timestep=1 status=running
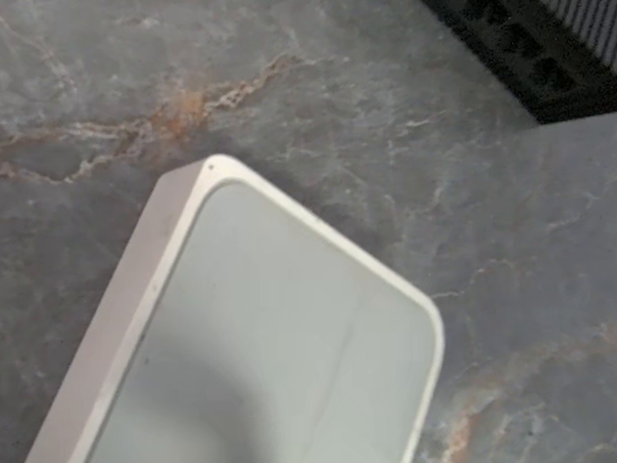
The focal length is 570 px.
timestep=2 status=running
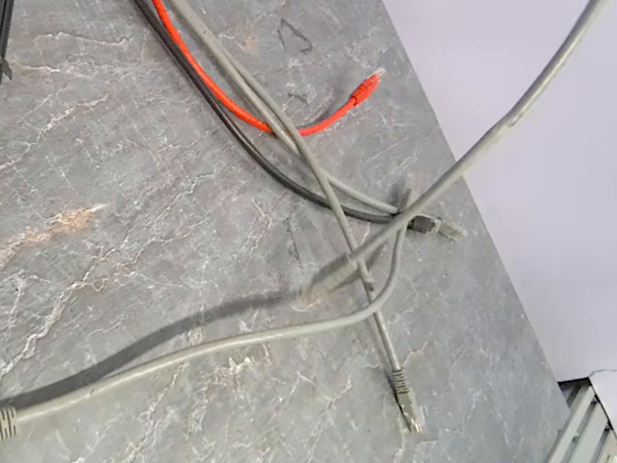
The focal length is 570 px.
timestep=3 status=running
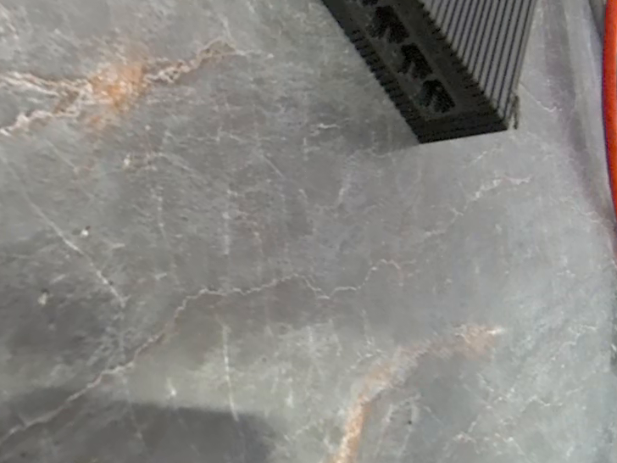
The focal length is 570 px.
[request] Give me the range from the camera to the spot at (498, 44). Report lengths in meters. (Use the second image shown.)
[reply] Relative to the camera, the spot at (498, 44) sits at a depth of 0.749 meters.
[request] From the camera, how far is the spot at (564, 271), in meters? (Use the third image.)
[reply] From the lens, the spot at (564, 271) is about 0.307 meters away.
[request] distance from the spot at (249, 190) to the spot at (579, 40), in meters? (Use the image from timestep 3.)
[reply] distance from the spot at (249, 190) to the spot at (579, 40) is roughly 0.263 meters
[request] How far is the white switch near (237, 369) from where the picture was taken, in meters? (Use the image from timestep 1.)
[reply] The range from the camera to the white switch near (237, 369) is 0.109 meters.
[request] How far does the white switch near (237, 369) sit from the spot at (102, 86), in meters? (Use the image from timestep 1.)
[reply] Measured point to point, the spot at (102, 86) and the white switch near (237, 369) are 0.062 meters apart.
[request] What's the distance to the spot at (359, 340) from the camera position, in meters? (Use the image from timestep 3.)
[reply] The spot at (359, 340) lies at roughly 0.182 meters from the camera.
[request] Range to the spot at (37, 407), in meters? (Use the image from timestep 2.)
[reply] From the lens, the spot at (37, 407) is about 0.229 meters away.
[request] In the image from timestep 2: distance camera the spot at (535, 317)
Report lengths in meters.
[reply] The camera sees the spot at (535, 317) at a depth of 0.788 meters.
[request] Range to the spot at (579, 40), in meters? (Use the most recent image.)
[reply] In camera coordinates, the spot at (579, 40) has a depth of 0.351 meters.
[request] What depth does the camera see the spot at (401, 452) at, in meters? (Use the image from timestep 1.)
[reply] The range from the camera to the spot at (401, 452) is 0.133 meters.
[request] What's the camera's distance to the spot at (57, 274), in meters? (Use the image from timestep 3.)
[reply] From where the picture was taken, the spot at (57, 274) is about 0.105 meters away.
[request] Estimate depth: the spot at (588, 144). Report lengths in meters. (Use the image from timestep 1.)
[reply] The camera sees the spot at (588, 144) at a depth of 0.220 meters.
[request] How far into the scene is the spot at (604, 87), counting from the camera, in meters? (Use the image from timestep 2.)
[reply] The camera is separated from the spot at (604, 87) by 0.715 meters.
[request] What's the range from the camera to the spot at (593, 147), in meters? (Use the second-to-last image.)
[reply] The range from the camera to the spot at (593, 147) is 0.729 meters.
